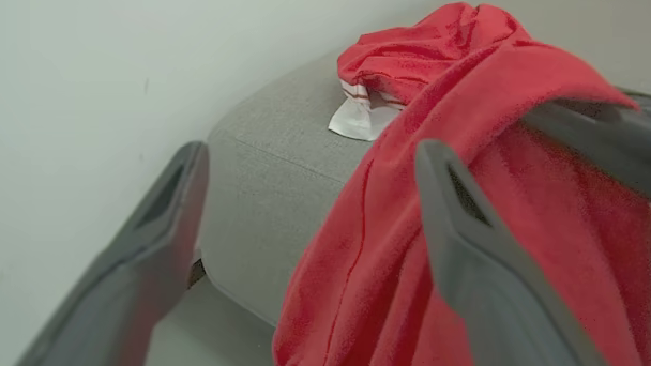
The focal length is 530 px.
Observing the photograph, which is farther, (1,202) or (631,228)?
(1,202)

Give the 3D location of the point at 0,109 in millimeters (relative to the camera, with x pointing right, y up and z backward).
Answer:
(-322, 72, -499)

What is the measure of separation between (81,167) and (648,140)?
0.587 metres

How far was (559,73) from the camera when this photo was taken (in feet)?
0.487

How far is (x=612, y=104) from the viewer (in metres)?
0.151

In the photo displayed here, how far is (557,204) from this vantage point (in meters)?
0.154

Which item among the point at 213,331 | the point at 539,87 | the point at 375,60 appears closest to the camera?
the point at 539,87

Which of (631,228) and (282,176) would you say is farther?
(282,176)

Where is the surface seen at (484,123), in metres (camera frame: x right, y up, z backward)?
(0.045, 0.017, -0.149)

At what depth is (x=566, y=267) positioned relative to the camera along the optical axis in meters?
0.151

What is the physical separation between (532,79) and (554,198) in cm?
3.5

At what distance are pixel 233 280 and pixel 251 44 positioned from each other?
1.166 ft

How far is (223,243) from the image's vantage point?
0.630 metres

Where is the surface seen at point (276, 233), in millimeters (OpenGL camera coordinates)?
(-52, -54, -564)

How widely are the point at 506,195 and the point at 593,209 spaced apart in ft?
0.094

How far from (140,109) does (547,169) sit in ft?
1.895

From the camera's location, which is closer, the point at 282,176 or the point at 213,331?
the point at 282,176

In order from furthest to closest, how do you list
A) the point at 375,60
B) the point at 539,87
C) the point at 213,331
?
1. the point at 213,331
2. the point at 375,60
3. the point at 539,87

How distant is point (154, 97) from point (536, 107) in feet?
1.906

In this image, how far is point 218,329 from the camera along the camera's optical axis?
75.4 centimetres

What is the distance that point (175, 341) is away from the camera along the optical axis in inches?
29.06

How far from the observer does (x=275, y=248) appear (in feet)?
1.873

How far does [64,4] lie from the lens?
51.8cm
